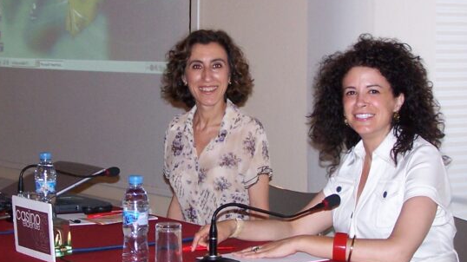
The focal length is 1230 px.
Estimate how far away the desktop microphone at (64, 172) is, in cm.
349.3
